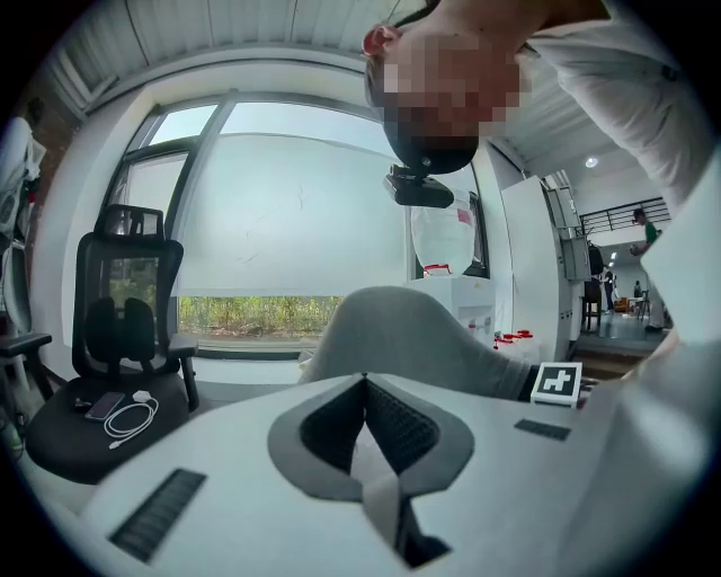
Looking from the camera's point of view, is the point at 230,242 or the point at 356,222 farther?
the point at 356,222

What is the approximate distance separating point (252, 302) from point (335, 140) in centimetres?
139.8

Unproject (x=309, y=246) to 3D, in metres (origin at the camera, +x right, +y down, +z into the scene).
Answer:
(-0.322, -0.272, 1.051)

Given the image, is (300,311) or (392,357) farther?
(300,311)

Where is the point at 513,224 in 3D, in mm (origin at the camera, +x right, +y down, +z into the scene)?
(1439, -596, 1211)

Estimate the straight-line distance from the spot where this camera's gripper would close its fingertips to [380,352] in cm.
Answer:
22.0

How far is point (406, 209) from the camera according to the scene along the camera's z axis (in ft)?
4.21

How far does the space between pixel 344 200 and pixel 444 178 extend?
73.4 centimetres

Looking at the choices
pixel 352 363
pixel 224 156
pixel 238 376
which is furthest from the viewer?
pixel 224 156

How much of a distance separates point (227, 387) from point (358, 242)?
3.729 feet

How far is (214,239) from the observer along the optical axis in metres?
0.86

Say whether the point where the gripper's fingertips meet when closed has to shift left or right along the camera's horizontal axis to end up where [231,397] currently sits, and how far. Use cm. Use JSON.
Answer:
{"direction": "left", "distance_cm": 62.2}

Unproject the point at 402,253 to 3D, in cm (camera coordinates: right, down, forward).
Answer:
(33.2, -27.1, 125.9)

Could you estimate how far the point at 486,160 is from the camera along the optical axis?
1370 mm

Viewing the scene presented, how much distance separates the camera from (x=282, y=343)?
1007 millimetres

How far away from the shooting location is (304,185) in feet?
3.44

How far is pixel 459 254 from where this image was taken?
614 millimetres

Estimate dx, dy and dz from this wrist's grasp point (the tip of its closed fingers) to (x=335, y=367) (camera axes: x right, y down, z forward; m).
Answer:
(-0.051, 0.088, 0.173)

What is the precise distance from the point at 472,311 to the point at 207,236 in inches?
57.49

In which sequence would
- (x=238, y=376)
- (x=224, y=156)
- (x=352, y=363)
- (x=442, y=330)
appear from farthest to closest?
(x=224, y=156) → (x=238, y=376) → (x=442, y=330) → (x=352, y=363)

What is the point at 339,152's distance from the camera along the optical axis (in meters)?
1.13

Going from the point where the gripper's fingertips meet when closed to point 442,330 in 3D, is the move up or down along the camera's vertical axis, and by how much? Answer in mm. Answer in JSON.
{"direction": "down", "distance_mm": 41}

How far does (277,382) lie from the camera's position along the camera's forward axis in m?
0.68

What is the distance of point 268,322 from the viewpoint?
987 millimetres

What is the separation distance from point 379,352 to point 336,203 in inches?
43.10

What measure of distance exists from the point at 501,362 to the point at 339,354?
360mm

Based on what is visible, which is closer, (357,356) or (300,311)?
(357,356)
